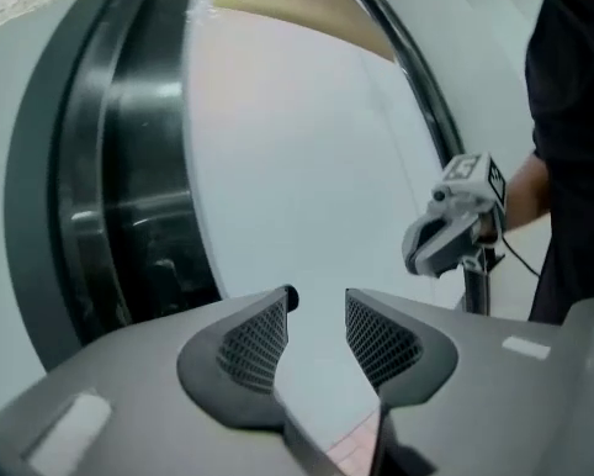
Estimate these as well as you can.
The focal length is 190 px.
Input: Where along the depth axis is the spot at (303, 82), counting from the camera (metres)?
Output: 0.242 m
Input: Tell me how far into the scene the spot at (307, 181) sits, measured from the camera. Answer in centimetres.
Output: 24.2 cm
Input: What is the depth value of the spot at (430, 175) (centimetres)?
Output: 39.9 cm
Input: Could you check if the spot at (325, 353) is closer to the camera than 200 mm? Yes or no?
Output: no
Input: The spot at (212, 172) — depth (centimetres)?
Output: 19.1 cm
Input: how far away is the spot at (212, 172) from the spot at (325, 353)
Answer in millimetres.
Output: 275 mm
